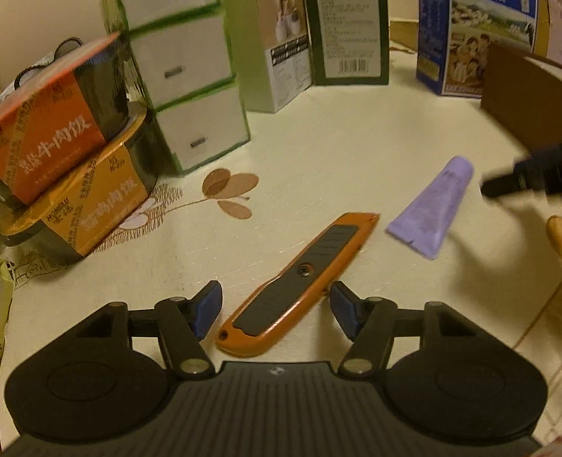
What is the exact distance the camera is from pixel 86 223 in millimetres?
220

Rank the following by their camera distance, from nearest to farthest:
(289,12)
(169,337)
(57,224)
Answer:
1. (169,337)
2. (57,224)
3. (289,12)

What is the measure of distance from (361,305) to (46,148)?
0.818ft

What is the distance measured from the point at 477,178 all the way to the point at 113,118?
0.366 metres

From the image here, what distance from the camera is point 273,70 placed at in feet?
1.065

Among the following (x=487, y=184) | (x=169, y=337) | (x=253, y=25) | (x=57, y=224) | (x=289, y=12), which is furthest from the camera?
(x=289, y=12)

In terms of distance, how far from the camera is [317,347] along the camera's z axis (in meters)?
0.161

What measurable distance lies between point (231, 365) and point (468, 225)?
0.226 meters

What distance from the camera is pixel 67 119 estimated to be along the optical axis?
16.0cm

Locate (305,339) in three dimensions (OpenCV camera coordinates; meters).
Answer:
(0.016, 0.070, 0.165)

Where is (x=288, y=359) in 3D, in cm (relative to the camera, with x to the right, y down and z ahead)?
(0.5, 8.1, 15.8)

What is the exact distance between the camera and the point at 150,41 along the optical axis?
18.6 centimetres

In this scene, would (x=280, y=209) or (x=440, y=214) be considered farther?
(x=280, y=209)

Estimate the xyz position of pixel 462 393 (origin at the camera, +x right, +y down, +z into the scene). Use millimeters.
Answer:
(41, 38, 45)

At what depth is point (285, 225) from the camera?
0.753 ft

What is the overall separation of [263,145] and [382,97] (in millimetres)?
213

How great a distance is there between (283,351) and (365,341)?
10.1 cm

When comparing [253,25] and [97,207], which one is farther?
[253,25]

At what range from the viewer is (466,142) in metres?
0.279

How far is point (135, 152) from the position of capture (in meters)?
0.234

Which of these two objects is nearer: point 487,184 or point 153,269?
point 487,184

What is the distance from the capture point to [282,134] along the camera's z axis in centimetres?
32.5

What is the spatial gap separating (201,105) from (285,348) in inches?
9.41
